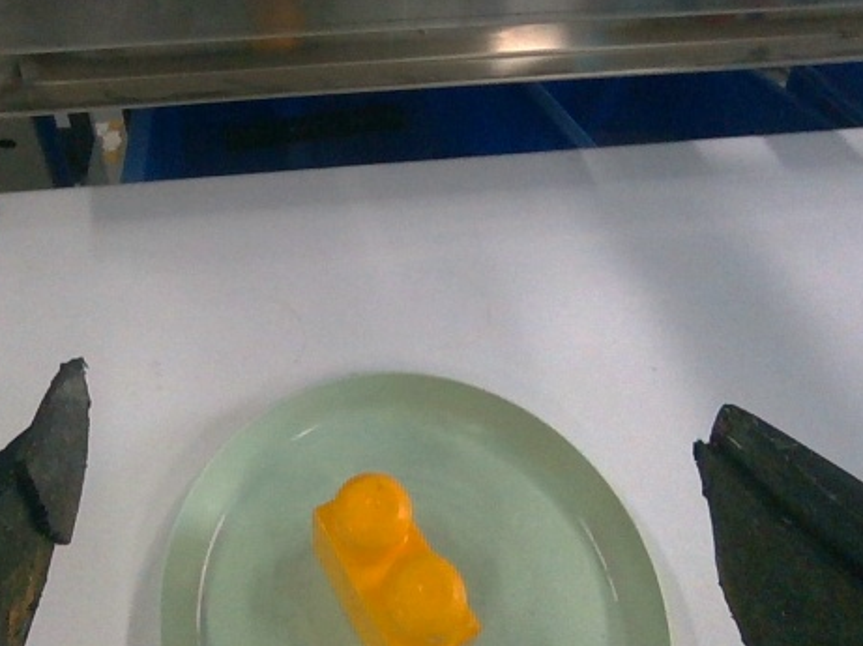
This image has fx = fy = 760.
Looking at this frame, should the TCP go left to align with the pale green plate @ x=251, y=560? -> Yes
How far ahead along the tool axis is the pale green plate @ x=251, y=560 from the TCP in cm? Tell me briefly. -> 11.7 cm ahead.
Compute the up-down displacement of the pale green plate @ x=251, y=560 from the gripper's pointing axis in the end effector's frame. [cm] Tell me briefly. -> Estimate: 17.0 cm down.
